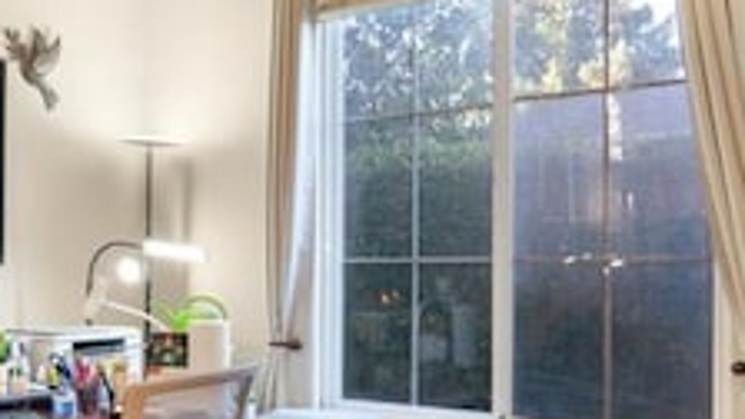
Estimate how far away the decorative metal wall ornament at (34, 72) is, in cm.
336.9
